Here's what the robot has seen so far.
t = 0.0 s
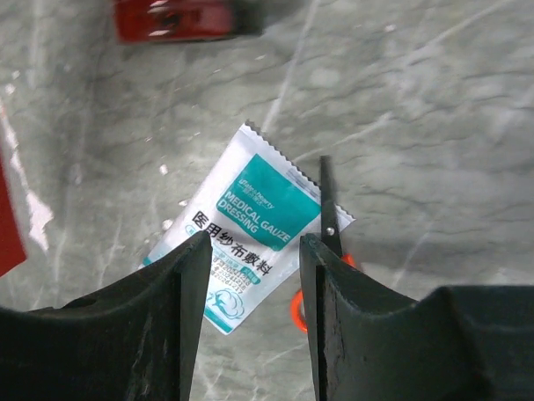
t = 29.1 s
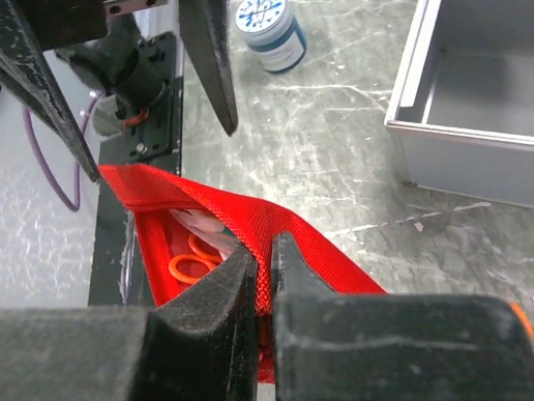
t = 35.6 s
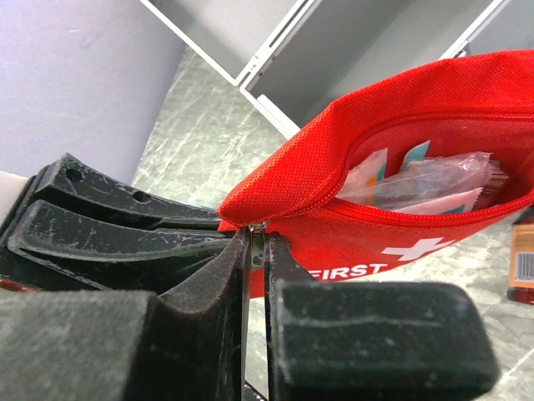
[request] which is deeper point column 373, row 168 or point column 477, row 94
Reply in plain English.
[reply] Comparing point column 373, row 168 with point column 477, row 94, the object at greater depth is point column 373, row 168.
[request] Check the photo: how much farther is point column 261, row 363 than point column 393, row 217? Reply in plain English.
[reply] In this image, point column 261, row 363 is behind point column 393, row 217 by roughly 25.2 cm.
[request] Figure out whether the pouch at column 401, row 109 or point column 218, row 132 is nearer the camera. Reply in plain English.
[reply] Of point column 218, row 132 and the pouch at column 401, row 109, the one in front from the camera's view is the pouch at column 401, row 109.
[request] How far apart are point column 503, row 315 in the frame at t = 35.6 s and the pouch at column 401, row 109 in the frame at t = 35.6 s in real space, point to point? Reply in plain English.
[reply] A straight line from point column 503, row 315 in the frame at t = 35.6 s to the pouch at column 401, row 109 in the frame at t = 35.6 s would be 23.9 cm long.
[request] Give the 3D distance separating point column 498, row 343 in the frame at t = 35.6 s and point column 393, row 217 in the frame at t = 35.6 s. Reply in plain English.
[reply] The estimated distance from point column 393, row 217 in the frame at t = 35.6 s to point column 498, row 343 in the frame at t = 35.6 s is 11.4 cm.
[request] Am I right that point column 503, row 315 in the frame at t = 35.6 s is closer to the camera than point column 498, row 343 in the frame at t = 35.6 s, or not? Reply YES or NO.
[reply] NO.
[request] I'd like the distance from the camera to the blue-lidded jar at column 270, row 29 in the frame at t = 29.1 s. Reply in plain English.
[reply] Relative to the camera, the blue-lidded jar at column 270, row 29 in the frame at t = 29.1 s sits at a depth of 43.0 cm.
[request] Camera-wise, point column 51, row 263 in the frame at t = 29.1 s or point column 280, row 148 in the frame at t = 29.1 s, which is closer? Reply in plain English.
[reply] Comparing point column 51, row 263 in the frame at t = 29.1 s and point column 280, row 148 in the frame at t = 29.1 s, the smaller distance from the camera belongs to point column 280, row 148 in the frame at t = 29.1 s.
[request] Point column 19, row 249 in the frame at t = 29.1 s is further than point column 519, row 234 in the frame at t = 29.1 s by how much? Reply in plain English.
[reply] Depth-wise, point column 19, row 249 in the frame at t = 29.1 s exceeds point column 519, row 234 in the frame at t = 29.1 s by 23.0 cm.
